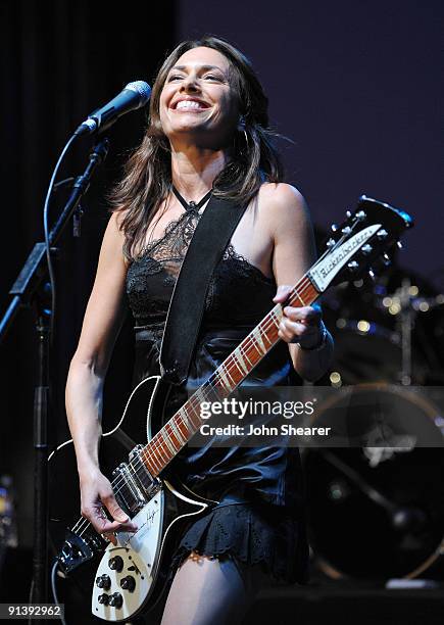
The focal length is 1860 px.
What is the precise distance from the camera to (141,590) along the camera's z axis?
4.25 m

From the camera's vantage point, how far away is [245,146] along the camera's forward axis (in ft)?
15.5

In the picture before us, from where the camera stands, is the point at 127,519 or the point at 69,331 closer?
the point at 127,519

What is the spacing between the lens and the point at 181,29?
7934 mm

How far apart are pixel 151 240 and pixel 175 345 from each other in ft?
1.27

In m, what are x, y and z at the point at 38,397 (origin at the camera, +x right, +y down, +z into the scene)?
(-0.44, 0.21, 4.48)

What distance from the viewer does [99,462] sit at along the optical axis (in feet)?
15.1

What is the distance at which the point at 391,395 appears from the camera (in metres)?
8.48

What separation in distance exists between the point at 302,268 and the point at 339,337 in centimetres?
479

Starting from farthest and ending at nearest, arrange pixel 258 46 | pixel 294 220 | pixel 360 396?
1. pixel 360 396
2. pixel 258 46
3. pixel 294 220

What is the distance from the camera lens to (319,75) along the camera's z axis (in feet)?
22.9

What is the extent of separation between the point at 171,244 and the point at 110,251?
289mm

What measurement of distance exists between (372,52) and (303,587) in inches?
102

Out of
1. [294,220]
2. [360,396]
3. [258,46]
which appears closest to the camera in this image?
[294,220]

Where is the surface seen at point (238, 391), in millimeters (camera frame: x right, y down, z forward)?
(37, 180, 4230)

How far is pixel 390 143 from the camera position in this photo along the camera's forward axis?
6887mm

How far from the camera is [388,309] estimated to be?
29.5 feet

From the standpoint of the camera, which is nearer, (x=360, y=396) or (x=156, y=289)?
(x=156, y=289)

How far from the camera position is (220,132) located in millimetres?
4539

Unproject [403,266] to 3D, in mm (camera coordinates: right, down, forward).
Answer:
(852, -218, 8727)

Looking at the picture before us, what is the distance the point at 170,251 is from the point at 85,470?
569 mm

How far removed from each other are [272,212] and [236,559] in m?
0.84
